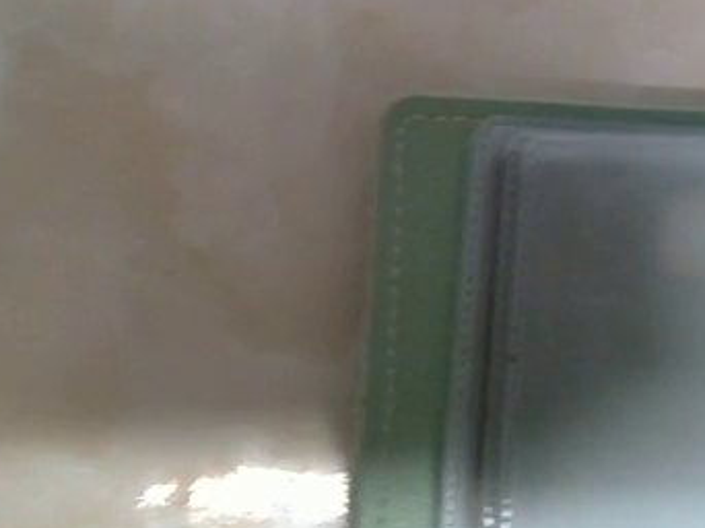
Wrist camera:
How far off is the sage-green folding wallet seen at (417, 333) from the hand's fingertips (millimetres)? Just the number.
32
